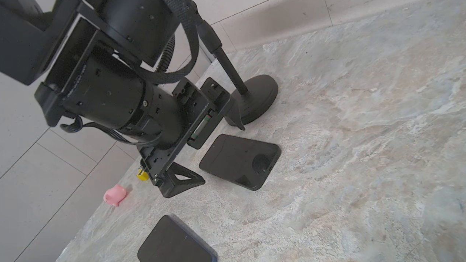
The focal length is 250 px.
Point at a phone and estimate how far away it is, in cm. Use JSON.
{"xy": [239, 160], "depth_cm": 38.4}
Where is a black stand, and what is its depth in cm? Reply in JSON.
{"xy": [254, 95], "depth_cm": 45.5}
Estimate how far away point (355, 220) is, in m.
0.24
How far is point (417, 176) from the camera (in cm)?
23.4
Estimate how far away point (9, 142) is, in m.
0.52
